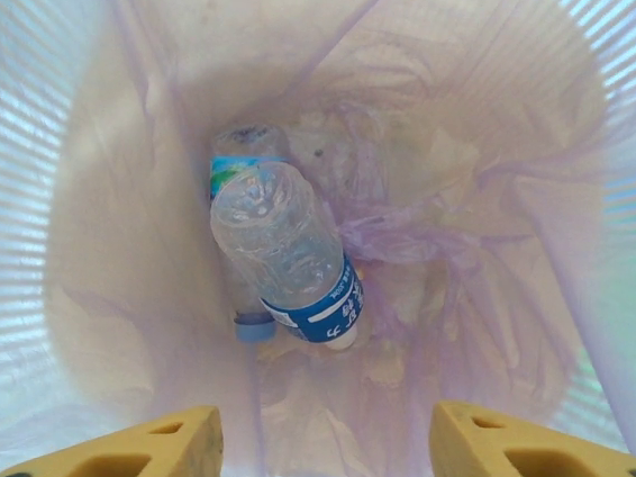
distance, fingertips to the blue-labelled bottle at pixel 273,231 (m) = 0.17
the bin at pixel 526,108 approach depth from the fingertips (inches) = 7
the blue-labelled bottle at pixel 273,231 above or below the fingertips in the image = above
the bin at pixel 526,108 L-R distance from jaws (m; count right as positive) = 0.11
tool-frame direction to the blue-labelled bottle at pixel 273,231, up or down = down
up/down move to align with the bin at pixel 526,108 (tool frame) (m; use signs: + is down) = -0.04
